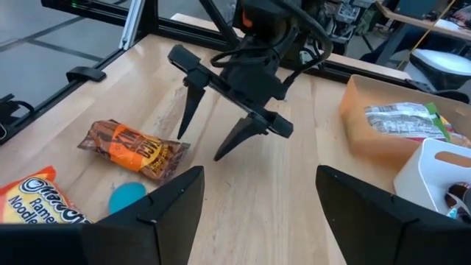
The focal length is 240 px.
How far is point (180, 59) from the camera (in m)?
0.269
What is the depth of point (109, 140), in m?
0.299
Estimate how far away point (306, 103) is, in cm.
49.8
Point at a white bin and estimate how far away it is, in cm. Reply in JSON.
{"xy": [438, 176], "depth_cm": 36.5}
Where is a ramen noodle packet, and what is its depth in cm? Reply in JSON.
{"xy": [149, 154], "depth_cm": 30.5}
